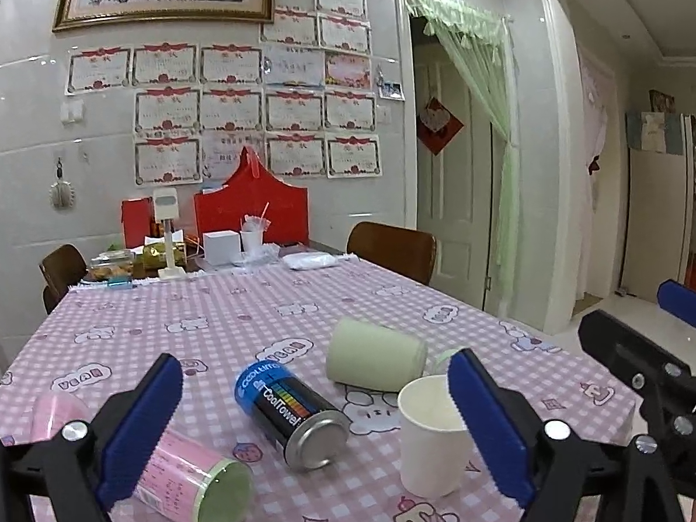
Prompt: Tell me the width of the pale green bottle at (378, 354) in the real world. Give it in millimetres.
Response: Close to 110 millimeters.

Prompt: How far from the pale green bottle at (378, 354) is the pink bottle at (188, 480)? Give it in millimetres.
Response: Straight line: 243 millimeters.

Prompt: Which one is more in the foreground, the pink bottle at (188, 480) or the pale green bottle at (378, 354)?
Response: The pink bottle, it seems.

